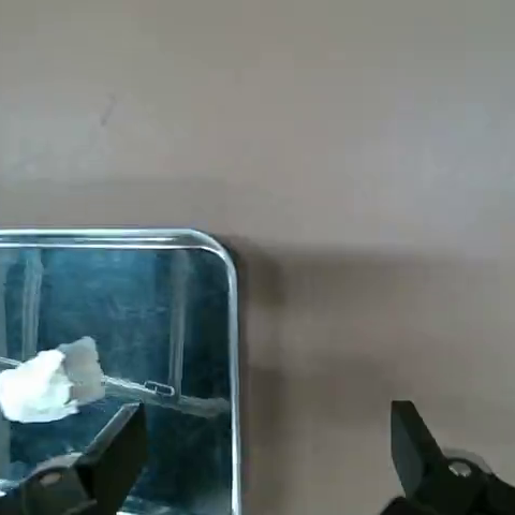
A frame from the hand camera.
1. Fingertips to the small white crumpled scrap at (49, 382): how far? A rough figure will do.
From the fingertips, the distance to the small white crumpled scrap at (49, 382) comes to 18 centimetres.
